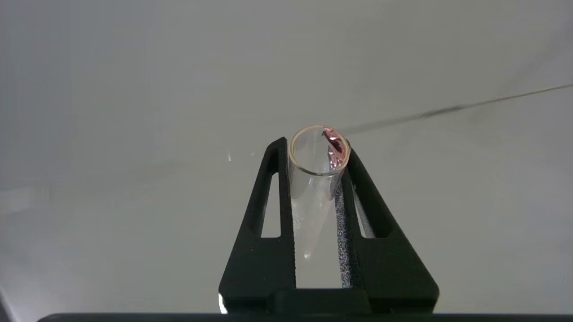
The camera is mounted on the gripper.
Question: I want to know how far the spot at pixel x=86, y=120 is from the spot at pixel x=454, y=286. [centimeters] Roughly is fine. Leave out the unit.
Answer: 63

Question: What's the depth of the spot at pixel x=452, y=274 in this frame (centimeters)? Roughly is fine. Leave out the unit.
Answer: 45

Question: How far are the spot at pixel x=452, y=274 and the spot at pixel x=219, y=139 from each other (centimeters)? Roughly is fine. Leave out the unit.
Answer: 42

Question: Find out if the spot at pixel x=208, y=260 is farther than 20 centimeters from the camera
Answer: yes

Question: Along the viewing direction, how far away is the spot at pixel x=238, y=115 (centimeters)? Roughly is fine. Leave out the unit.
Answer: 42

Question: What's the straight distance from the spot at pixel x=238, y=115 over to the spot at pixel x=443, y=227 (centimeters)? Roughly is fine. Leave out the unit.
Answer: 34

Question: Give me the range from the camera to the spot at pixel x=219, y=139. [centimeters] Roughly is fine. Leave out the unit.
Answer: 43

Question: What's the depth to the spot at pixel x=443, y=227 (centimeters)? Roughly is fine. Leave out the unit.
Answer: 43

